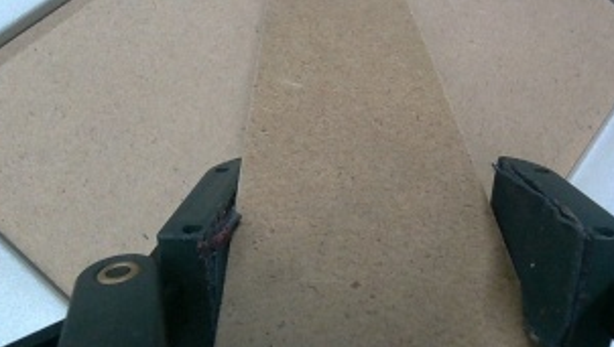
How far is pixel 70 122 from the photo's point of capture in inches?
6.23

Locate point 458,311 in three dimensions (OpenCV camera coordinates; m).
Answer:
(0.027, 0.025, 0.076)

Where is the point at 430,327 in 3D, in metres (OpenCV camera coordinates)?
(0.021, 0.026, 0.074)

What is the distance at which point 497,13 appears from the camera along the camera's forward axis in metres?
0.197

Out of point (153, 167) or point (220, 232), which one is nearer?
point (220, 232)

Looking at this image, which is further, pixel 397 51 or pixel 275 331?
pixel 397 51

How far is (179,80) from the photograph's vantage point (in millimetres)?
167

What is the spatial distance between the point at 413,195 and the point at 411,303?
2.5cm

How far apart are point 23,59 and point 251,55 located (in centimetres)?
8.3

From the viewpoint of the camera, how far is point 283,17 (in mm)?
150

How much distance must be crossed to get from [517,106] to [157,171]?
0.141m

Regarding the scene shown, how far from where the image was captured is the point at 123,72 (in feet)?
0.550

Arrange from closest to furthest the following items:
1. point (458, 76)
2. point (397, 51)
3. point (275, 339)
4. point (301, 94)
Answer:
point (275, 339)
point (301, 94)
point (397, 51)
point (458, 76)

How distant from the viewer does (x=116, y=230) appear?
135 mm

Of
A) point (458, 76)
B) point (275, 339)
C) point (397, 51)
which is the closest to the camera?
point (275, 339)

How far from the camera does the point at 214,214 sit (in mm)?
80

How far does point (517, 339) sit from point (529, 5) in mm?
181

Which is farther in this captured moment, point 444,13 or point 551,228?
point 444,13

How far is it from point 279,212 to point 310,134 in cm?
2.3

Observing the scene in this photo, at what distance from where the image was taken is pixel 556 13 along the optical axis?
0.654 feet

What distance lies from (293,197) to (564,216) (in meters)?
0.050

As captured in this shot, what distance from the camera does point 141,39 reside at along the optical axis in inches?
6.84

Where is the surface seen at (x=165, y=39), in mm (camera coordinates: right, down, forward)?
(-54, -52, 174)
